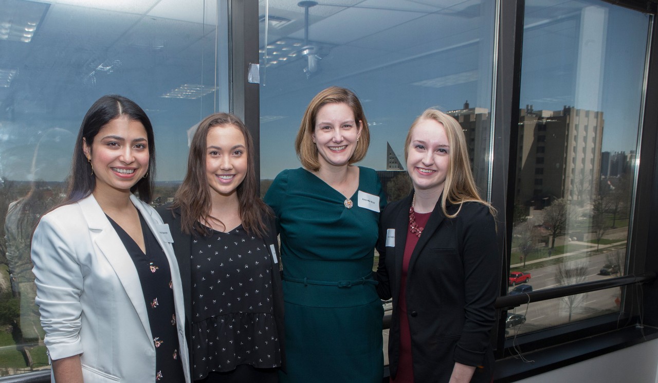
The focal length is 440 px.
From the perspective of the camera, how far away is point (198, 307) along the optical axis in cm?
148

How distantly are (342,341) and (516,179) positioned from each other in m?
1.99

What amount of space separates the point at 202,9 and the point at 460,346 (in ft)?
6.01

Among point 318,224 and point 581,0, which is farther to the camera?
point 581,0

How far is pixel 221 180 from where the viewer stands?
1556mm

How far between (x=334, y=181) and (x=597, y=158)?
8.87ft

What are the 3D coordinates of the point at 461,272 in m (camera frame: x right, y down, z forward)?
(0.47, 0.29, 1.56)

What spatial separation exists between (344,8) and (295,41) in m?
0.37

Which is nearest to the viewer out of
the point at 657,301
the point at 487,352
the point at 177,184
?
the point at 487,352

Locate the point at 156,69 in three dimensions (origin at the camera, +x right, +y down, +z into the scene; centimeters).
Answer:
(-78, -55, 197)

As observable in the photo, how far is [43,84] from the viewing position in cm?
172

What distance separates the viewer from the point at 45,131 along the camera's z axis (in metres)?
1.73

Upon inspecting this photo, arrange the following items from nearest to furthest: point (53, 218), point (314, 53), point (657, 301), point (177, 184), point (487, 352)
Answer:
point (53, 218)
point (487, 352)
point (177, 184)
point (314, 53)
point (657, 301)

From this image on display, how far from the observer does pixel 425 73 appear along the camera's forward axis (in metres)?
2.83

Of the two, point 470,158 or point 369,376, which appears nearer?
point 369,376

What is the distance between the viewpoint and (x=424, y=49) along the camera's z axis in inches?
111

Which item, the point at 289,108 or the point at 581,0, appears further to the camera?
the point at 581,0

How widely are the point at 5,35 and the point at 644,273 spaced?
4.55 m

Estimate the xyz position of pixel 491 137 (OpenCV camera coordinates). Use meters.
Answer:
(1.07, -0.35, 2.88)

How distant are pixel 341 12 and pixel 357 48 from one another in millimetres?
221

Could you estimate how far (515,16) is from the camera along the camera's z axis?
9.01ft

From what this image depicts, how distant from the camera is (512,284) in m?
3.12

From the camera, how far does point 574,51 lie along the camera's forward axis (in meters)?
3.29
